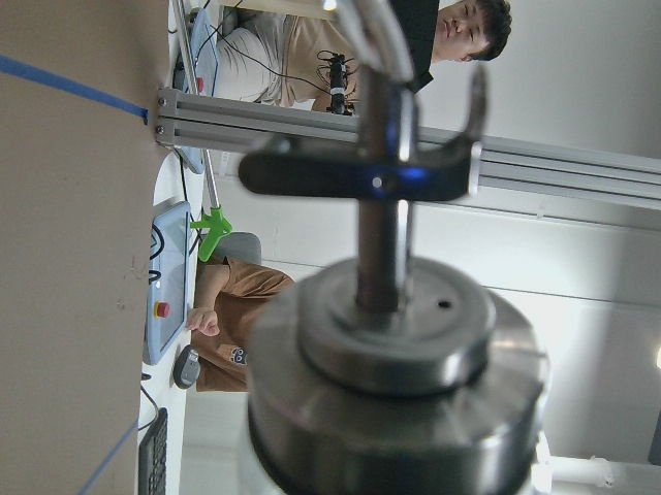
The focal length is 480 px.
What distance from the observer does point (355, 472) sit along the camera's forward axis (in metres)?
0.132

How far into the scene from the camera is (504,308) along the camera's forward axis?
17.9 cm

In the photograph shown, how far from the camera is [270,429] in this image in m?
0.146

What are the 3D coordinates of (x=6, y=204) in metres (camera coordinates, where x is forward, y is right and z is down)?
(0.321, -0.219, -0.028)

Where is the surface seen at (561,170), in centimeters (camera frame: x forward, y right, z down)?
(58.8, 28.3, -9.3)

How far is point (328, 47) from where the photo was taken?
4.994 feet

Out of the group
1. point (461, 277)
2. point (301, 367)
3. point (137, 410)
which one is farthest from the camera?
point (137, 410)

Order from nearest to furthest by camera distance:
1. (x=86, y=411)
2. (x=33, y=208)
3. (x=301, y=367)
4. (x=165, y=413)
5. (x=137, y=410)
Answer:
(x=301, y=367)
(x=33, y=208)
(x=86, y=411)
(x=137, y=410)
(x=165, y=413)

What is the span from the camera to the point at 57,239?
39.1 cm

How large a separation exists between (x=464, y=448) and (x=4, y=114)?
0.335 meters

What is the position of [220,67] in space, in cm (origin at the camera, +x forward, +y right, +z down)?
(131.5, -30.6, -49.2)

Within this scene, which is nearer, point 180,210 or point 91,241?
point 91,241

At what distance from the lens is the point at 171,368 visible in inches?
47.16

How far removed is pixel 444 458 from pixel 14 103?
0.342 m

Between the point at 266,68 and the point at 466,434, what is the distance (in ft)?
4.993

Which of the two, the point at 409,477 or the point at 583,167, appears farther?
the point at 583,167

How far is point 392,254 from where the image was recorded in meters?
0.156

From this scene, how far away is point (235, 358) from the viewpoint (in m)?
1.672

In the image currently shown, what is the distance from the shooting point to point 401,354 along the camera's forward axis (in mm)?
138

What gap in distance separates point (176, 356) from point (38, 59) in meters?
0.994

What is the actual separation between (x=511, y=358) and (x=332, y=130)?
0.454 meters

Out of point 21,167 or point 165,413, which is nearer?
point 21,167

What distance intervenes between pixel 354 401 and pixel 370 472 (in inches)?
0.76
